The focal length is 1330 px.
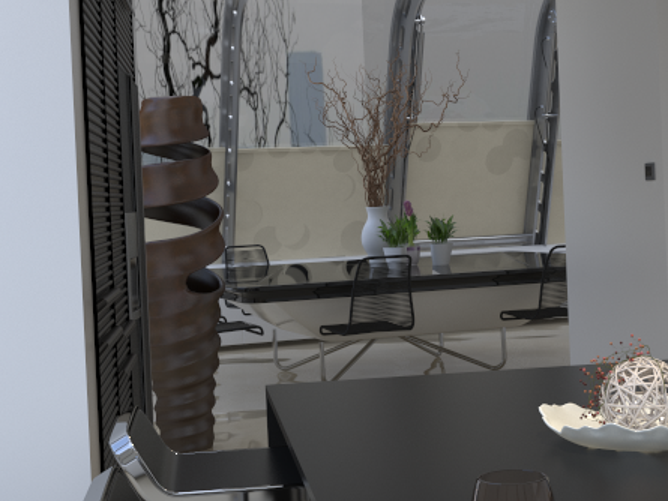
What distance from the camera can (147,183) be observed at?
6.78 metres

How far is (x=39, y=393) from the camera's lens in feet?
11.3

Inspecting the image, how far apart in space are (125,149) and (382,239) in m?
4.53

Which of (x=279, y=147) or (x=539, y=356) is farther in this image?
(x=279, y=147)

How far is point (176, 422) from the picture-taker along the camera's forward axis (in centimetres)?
685

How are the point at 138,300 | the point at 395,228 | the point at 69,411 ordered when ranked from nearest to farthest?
the point at 69,411, the point at 138,300, the point at 395,228

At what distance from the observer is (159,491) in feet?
8.13

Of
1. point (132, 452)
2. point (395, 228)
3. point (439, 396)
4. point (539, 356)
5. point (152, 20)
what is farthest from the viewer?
point (152, 20)

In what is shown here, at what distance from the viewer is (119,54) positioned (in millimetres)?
5138

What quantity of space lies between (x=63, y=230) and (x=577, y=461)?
179 cm

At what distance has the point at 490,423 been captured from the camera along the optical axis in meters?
2.39

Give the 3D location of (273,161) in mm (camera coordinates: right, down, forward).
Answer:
(-527, -789, 11751)

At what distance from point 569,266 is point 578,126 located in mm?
729

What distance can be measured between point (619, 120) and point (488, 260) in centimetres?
422

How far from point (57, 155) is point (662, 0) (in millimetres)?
2707

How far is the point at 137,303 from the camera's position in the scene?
5.27 meters

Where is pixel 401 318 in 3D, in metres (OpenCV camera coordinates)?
(0.45, 0.45, 8.84)

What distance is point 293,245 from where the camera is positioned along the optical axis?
12072 millimetres

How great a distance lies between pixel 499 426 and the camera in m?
2.36

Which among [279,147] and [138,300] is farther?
[279,147]

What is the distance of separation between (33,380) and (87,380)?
0.14 meters

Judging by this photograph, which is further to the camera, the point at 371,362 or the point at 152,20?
the point at 152,20

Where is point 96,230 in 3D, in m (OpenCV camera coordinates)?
(-0.69, -0.06, 3.90)
